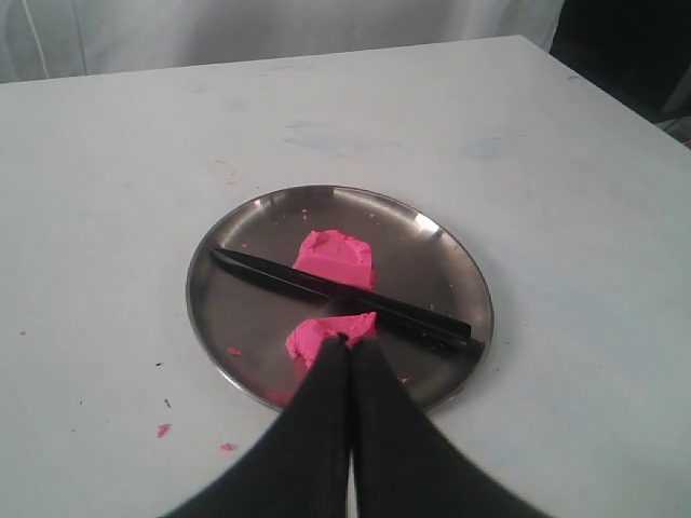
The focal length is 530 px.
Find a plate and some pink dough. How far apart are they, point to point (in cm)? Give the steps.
Plate: at (425, 269), depth: about 50.2 cm
Pink dough: at (335, 256), depth: about 45.5 cm
Offset across the image: about 8.6 cm
Depth offset = 50.2 - 45.5 = 4.7 cm
Distance = sqrt(offset across the image^2 + depth offset^2) = sqrt(8.6^2 + 4.7^2) = 9.8 cm
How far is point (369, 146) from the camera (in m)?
0.645
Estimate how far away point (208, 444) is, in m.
0.353
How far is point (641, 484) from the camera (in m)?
0.383
